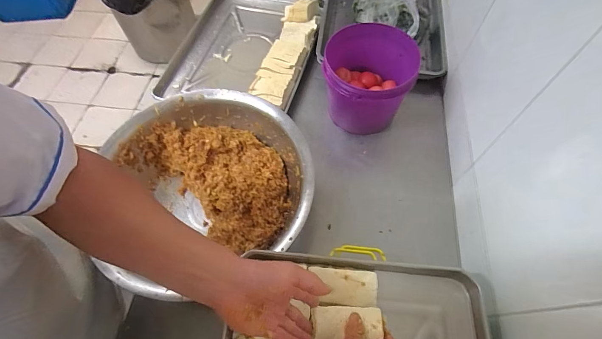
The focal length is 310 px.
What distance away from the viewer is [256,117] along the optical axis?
0.767 metres

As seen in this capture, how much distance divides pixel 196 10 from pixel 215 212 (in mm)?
2037

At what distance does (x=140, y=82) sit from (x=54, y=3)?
86.7 cm

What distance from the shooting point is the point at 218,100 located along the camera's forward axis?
2.500 ft

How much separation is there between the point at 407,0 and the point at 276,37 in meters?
0.427

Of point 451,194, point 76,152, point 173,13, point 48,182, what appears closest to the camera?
point 48,182

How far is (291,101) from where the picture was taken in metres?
0.942

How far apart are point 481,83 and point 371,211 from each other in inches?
19.58

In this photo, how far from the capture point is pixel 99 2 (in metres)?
2.096

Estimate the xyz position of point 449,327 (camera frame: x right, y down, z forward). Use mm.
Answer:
(250, 267, 516)

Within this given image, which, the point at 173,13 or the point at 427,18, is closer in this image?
the point at 427,18

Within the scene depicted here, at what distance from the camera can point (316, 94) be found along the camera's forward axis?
93.2 centimetres

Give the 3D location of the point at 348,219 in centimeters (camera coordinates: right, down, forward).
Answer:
(11.5, 12.0, 73.9)

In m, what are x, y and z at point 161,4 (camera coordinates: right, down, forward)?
(-0.797, -0.943, 1.749)

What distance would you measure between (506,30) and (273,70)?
0.699m

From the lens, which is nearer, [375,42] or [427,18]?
[375,42]

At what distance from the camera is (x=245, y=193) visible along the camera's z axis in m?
0.696

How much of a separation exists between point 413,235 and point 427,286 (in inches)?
7.21

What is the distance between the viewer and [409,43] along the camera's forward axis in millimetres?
761

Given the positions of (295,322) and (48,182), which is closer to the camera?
(48,182)

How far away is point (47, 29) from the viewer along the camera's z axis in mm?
2035

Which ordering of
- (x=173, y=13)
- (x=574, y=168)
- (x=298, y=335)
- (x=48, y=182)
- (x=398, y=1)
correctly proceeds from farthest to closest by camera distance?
1. (x=173, y=13)
2. (x=398, y=1)
3. (x=574, y=168)
4. (x=298, y=335)
5. (x=48, y=182)

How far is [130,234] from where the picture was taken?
13.99 inches
